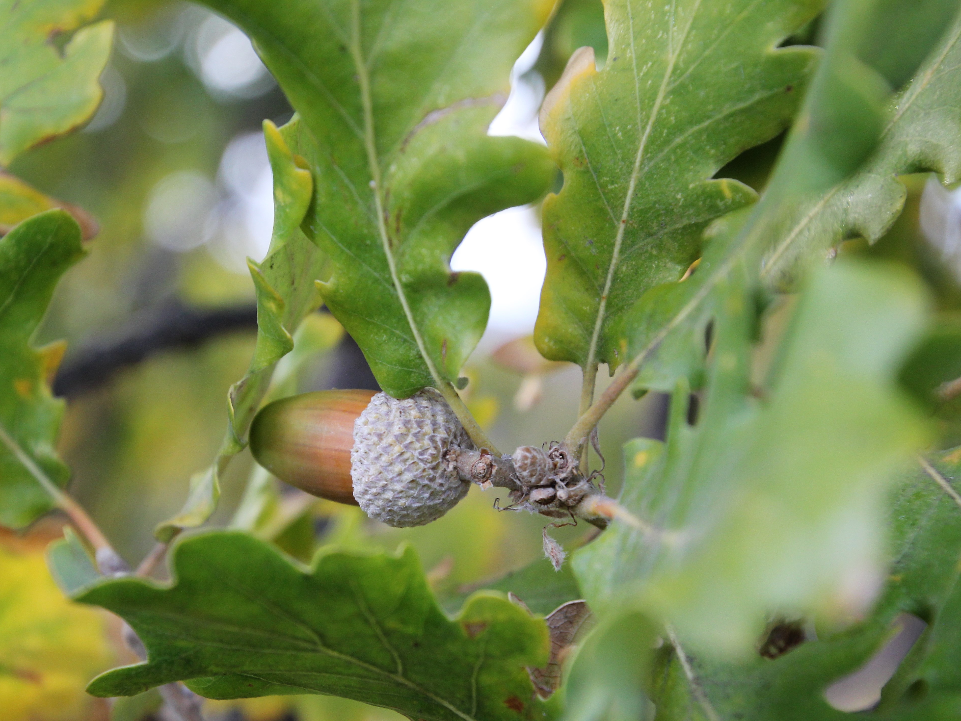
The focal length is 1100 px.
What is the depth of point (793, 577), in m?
0.074
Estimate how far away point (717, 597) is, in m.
0.077
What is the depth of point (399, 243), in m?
0.130
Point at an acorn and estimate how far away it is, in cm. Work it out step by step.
Pixel: (365, 452)
Edges: (250, 428), (468, 483)
Size in pixels = √((468 − 250)² + (483 − 428)²) = 225 px
True size ≈ 2.9 cm
Depth = focal length × true size / size in pixels = 1100 × 2.9 / 225 = 14.2 cm
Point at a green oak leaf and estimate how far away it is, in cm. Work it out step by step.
Pixel: (337, 642)
Edges: (78, 595), (549, 709)
Size in pixels = √((549 − 78)² + (709 − 595)²) = 485 px
True size ≈ 5.2 cm
Depth = focal length × true size / size in pixels = 1100 × 5.2 / 485 = 11.8 cm
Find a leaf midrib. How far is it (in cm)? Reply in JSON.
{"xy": [377, 672], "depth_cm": 12.3}
